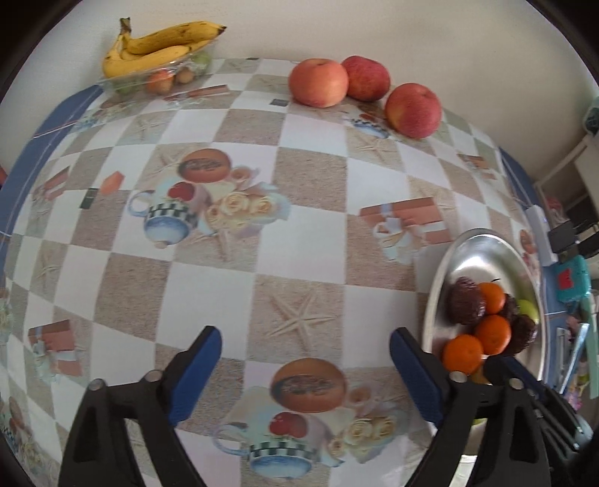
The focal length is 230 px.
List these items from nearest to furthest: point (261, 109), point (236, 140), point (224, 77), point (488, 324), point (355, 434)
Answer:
point (355, 434) → point (488, 324) → point (236, 140) → point (261, 109) → point (224, 77)

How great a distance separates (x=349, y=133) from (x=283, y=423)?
0.274 meters

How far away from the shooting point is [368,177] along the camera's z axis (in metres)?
0.202

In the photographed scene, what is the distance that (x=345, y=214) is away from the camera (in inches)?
7.39

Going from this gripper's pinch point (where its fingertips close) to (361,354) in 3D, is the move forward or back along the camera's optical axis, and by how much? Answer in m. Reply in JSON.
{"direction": "forward", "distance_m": 0.024}

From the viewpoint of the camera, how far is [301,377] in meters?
0.142

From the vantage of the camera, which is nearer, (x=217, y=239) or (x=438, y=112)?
(x=217, y=239)

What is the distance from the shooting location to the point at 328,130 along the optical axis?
21.6 centimetres

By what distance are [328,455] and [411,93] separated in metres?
0.371

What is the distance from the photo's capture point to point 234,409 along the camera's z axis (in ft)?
0.414

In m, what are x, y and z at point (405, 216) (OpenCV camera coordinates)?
(0.095, -0.044, 0.197)

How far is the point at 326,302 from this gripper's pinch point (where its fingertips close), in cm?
3.8

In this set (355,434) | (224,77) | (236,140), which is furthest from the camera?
(224,77)

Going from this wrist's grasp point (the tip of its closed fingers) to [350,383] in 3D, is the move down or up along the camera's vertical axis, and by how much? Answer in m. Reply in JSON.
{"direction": "down", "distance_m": 0.050}

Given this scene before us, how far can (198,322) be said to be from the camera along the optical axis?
142 millimetres

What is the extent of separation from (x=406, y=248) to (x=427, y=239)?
0.029 meters

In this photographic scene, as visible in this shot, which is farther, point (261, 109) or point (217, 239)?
point (261, 109)

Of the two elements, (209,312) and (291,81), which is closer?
(209,312)

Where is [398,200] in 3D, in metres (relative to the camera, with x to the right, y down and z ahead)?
(0.090, -0.060, 0.200)

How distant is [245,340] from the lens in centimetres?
14.4

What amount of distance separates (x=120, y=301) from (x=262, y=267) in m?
0.118

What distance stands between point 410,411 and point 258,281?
160 millimetres

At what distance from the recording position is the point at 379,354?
156 millimetres

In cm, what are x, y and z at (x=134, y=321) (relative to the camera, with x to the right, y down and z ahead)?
(-12.4, 4.2, 13.2)

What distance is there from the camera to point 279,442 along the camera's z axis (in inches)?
4.81

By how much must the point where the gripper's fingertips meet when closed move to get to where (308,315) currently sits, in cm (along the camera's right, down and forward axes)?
(0.4, 0.1, 2.8)

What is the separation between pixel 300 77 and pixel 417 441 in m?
0.379
